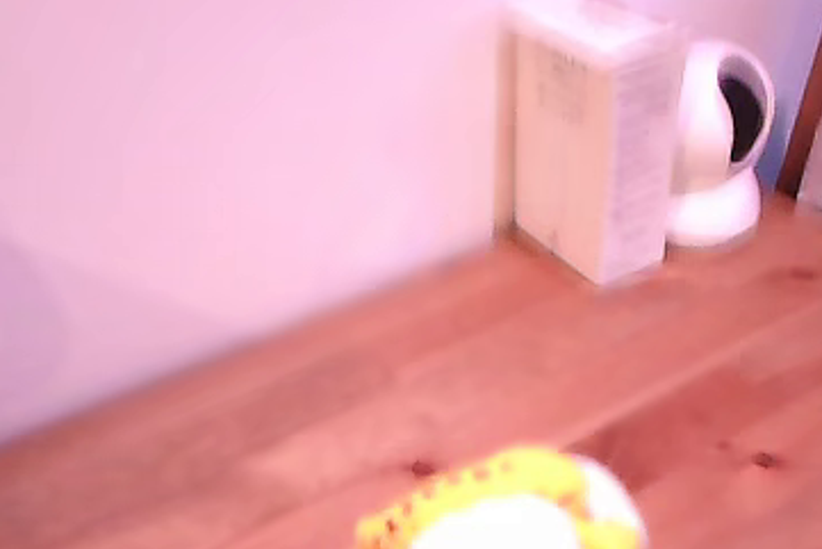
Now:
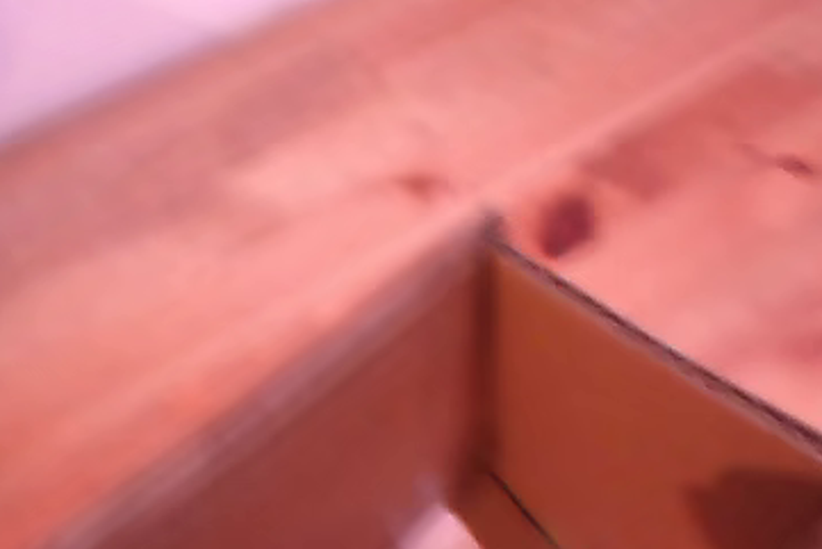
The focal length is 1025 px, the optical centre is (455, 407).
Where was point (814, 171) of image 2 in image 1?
[786, 468]
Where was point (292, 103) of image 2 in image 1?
[312, 397]
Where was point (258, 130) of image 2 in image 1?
[280, 420]
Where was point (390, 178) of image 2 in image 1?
[397, 465]
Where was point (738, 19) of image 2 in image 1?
[713, 332]
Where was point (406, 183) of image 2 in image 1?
[411, 469]
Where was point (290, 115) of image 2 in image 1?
[309, 407]
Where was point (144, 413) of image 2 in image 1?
out of view
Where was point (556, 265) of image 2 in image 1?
hidden
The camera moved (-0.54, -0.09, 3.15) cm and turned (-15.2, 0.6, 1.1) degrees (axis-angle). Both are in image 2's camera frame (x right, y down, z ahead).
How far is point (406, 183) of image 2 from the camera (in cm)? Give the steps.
Same point in image 1: (411, 469)
Lens distortion: small
Without the rotation = (411, 469) rotated by (15.2, -0.6, -1.1) degrees = (398, 195)
Parallax in y = 195 − 183 = 12 px
Pixels from centre = 195 − 407 = -212 px
Depth = (focal length × move down − pixels from centre × move ahead) ÷ parallax = (1025 × (-0.09) − (-212) × 3.15) ÷ 12 = (-92.25 − (-667.8)) ÷ 12 = 575.55 ÷ 12 = 48.0 cm
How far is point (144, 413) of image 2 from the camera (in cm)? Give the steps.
Same point in image 1: out of view, so can't triangulate
Estimated depth ≈ 41.9 cm
